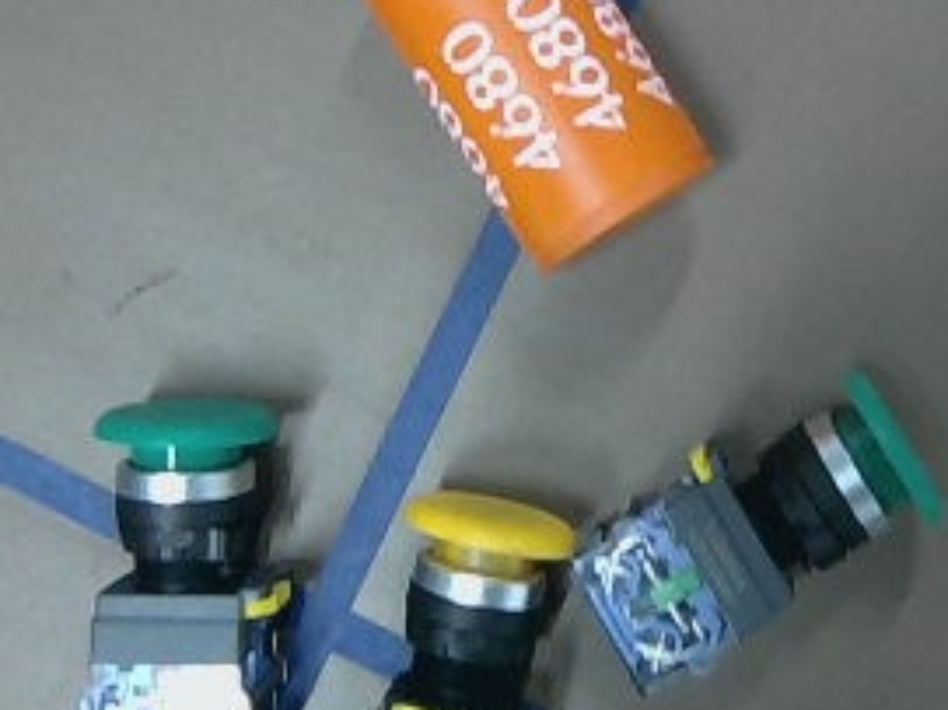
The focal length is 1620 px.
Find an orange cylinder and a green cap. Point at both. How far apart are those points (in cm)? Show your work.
Orange cylinder: pixel (526, 57), depth ≈ 33.3 cm
Green cap: pixel (187, 435), depth ≈ 34.0 cm
Difference in the image plane ≈ 10.6 cm
Depth difference = 34.0 − 33.3 = 0.7 cm
Distance = √(difference in the image plane² + depth difference²) = √(10.6² + 0.7²) = 10.6 cm
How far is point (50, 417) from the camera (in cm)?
37.6
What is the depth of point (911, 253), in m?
0.379
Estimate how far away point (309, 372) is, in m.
0.377
